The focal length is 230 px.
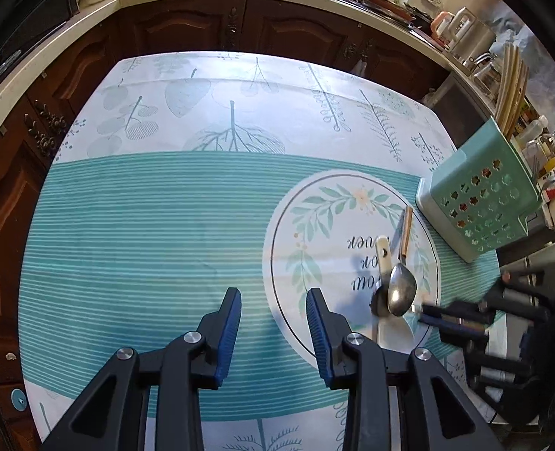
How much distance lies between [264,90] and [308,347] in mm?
287

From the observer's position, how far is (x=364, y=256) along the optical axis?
194 millimetres

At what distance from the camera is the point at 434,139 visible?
331 mm

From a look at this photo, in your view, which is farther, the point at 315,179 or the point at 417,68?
the point at 417,68

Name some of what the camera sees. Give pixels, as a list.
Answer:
- green basket (485, 197)

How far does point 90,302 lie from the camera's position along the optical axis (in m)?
0.126

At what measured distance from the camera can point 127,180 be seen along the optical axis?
6.75 inches

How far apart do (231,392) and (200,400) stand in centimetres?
2.3

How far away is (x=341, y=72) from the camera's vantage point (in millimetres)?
334

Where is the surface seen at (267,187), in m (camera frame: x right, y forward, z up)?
(-0.008, 0.199, 0.034)

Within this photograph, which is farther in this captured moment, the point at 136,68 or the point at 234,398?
the point at 136,68

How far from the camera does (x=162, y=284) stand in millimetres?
147

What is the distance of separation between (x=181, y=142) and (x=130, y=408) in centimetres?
21.4

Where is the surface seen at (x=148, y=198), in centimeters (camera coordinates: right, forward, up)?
(-10.7, 17.0, 2.4)

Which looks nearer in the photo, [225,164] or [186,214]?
[186,214]

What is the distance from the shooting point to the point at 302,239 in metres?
0.186

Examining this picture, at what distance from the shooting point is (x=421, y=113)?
361 mm

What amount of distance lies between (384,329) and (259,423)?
12.8cm
